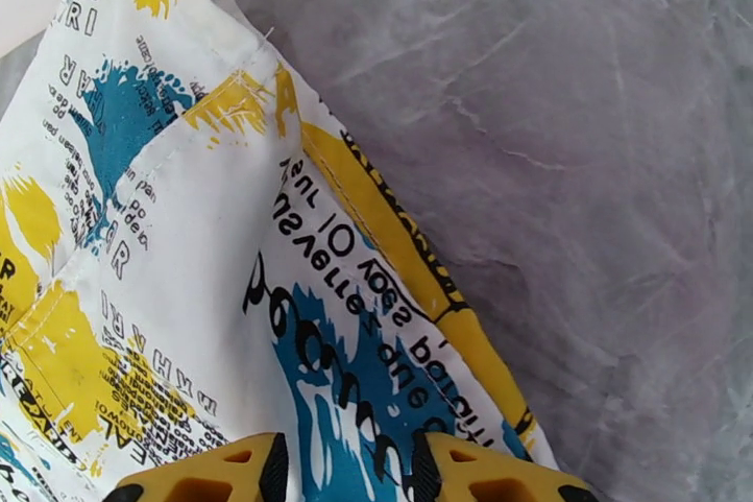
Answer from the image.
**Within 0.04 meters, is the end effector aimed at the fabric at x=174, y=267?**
No

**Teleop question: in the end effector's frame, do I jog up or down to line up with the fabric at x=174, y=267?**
Up

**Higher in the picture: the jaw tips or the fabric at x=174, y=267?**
The fabric at x=174, y=267

